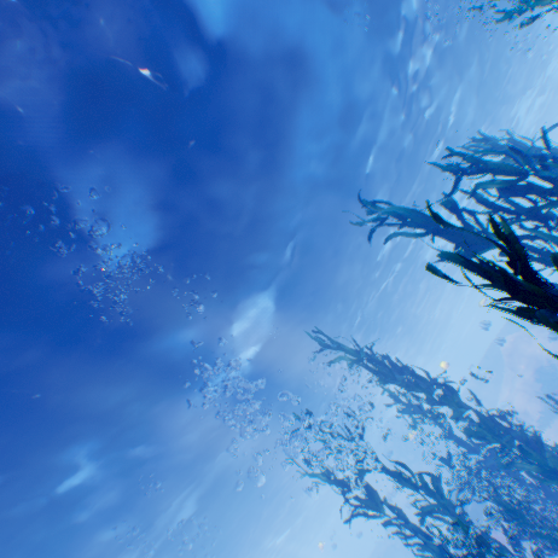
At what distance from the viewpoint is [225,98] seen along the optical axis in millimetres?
8907

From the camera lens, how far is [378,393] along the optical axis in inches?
1439

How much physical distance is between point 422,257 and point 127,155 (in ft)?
74.5

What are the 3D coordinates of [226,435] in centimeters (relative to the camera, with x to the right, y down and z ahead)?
(-224, 673, 1608)

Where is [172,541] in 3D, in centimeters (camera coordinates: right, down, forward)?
(-482, 1188, 1665)

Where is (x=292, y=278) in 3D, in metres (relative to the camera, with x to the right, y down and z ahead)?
(0.53, 0.03, 14.52)

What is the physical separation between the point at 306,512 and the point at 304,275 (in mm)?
31750

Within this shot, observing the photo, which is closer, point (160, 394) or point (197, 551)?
point (160, 394)

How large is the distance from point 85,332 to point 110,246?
2.07 meters

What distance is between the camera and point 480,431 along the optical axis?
283 inches

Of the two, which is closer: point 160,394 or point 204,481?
point 160,394

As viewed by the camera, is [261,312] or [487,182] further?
[261,312]

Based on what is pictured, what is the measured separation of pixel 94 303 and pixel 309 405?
16.7 m

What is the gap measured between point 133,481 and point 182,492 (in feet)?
12.1

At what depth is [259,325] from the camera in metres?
14.2

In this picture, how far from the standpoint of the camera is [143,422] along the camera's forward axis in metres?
11.5

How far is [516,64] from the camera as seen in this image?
908 inches

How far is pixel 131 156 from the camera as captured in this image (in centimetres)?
782

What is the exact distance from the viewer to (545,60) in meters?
27.5

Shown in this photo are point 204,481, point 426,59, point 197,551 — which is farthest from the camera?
point 197,551

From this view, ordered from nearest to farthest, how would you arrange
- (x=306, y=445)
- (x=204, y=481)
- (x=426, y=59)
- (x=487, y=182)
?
(x=487, y=182) → (x=426, y=59) → (x=204, y=481) → (x=306, y=445)

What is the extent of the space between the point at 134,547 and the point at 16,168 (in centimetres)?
1464

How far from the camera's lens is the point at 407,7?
12582 millimetres
